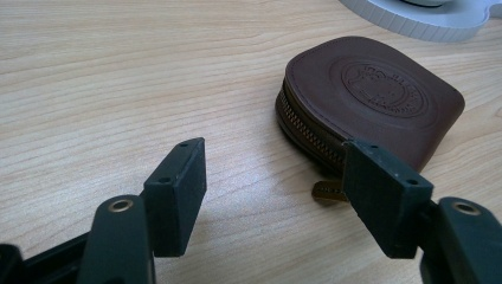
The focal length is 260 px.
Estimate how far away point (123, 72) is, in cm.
16.2
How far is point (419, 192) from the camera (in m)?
0.065
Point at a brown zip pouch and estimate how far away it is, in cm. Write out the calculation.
Pixel: (360, 92)
Edges: (291, 61), (431, 154)
Size in pixels = √((431 − 291)² + (154 − 61)²) = 168 px
Physical size ≈ 8.4 cm
Distance from the camera = focal length × physical size ÷ size in pixels = 260 × 8.4 ÷ 168 = 13.0 cm
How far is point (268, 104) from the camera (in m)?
0.164
